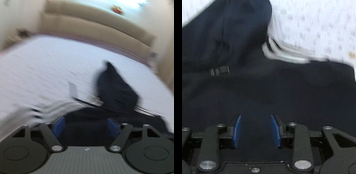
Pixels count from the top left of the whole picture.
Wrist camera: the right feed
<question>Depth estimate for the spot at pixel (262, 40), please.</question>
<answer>About 33.3 cm</answer>
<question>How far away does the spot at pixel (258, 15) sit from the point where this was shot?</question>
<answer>About 37.1 cm</answer>
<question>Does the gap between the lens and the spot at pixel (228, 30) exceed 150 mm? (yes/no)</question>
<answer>Yes</answer>
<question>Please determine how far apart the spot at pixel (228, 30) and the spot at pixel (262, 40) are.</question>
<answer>About 8.3 cm</answer>
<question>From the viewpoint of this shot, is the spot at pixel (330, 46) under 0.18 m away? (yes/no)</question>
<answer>No</answer>
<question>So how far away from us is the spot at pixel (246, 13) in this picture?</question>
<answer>About 37.8 cm</answer>
